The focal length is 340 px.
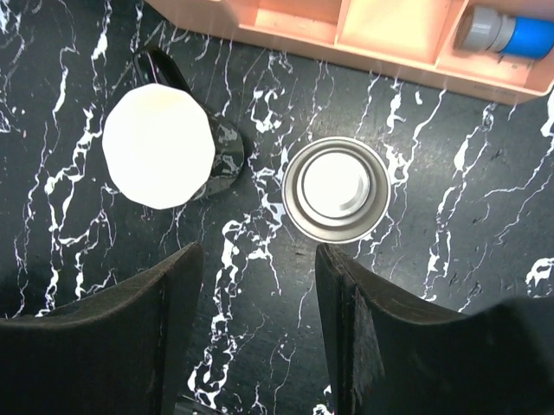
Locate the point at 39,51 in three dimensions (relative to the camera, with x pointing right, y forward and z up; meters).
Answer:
(-0.255, 0.361, 0.171)

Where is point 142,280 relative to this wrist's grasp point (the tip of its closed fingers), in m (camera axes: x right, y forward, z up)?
(-0.030, -0.053, -0.003)

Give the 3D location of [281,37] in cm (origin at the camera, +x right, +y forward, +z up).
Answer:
(0.3, 28.1, 14.4)

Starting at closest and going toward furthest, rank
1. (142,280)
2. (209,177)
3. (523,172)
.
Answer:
1. (142,280)
2. (209,177)
3. (523,172)

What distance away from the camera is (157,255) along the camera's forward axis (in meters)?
0.367

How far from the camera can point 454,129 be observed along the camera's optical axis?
300 millimetres

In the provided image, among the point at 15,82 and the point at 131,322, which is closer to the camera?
the point at 131,322

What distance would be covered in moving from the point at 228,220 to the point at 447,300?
0.226m

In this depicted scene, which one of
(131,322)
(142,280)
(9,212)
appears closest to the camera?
(131,322)

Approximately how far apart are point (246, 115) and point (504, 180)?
0.242 m

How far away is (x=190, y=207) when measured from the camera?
0.354 m

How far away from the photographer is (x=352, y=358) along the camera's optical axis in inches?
3.46

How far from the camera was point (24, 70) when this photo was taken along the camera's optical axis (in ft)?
1.203

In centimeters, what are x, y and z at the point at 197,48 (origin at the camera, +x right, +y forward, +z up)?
(-7.8, 33.1, 15.8)

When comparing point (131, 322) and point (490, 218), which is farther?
point (490, 218)

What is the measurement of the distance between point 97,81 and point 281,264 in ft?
0.889

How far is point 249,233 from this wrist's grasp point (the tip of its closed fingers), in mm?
197

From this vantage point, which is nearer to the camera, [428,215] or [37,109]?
[428,215]

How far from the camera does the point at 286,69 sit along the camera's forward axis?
318 millimetres

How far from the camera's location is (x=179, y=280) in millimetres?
110

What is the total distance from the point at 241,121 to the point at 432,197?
194 mm

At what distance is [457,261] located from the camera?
12.35 inches

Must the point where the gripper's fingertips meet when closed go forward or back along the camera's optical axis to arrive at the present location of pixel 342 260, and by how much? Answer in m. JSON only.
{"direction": "back", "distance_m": 0.032}

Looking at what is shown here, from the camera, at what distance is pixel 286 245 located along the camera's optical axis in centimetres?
34.1

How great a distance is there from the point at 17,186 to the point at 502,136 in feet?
1.658

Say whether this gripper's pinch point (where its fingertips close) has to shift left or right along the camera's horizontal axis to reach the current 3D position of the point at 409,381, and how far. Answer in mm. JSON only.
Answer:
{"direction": "right", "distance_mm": 31}

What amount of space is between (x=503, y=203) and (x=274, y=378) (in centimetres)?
28.3
